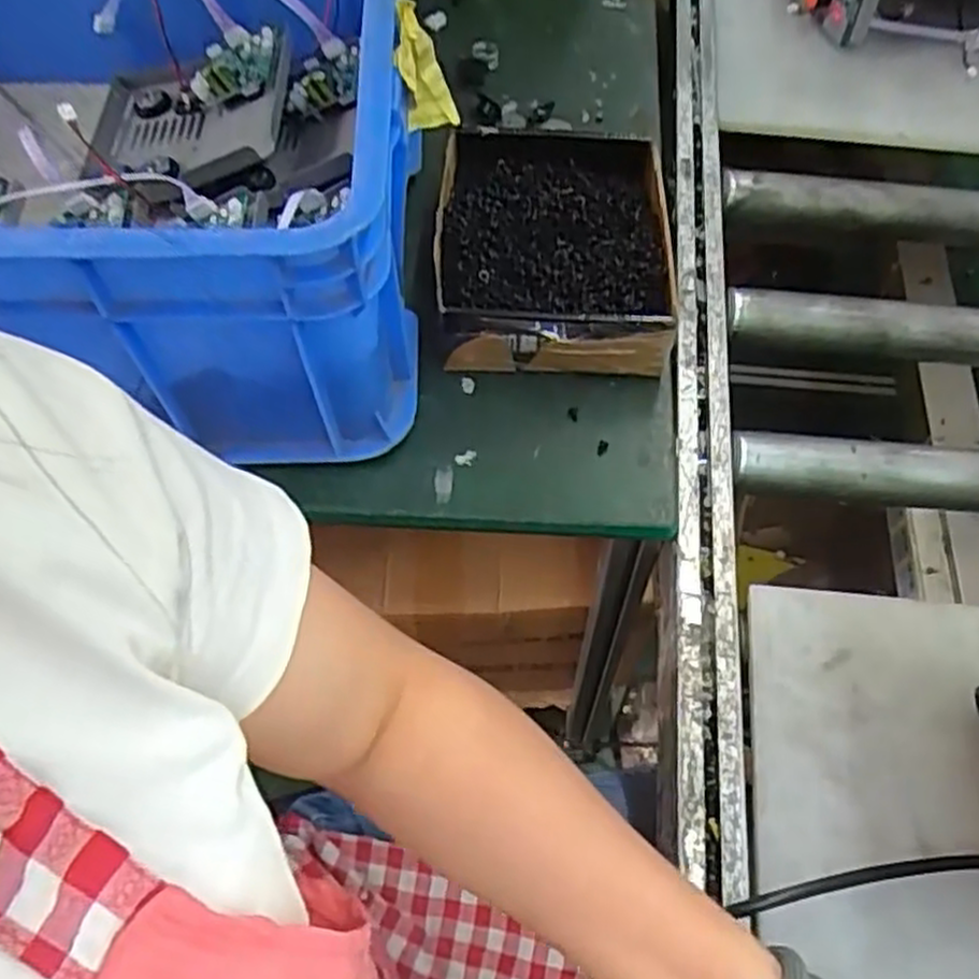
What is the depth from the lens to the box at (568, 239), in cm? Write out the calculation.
Edges: (554, 133), (554, 373)
Real span across the view ~ 18.5 cm
Span in the image = 373 - 133 = 240 px
Focal length ~ 820 px
Depth = focal length * real span / span in the image = 820 * 18.5 / 240 = 63.2 cm
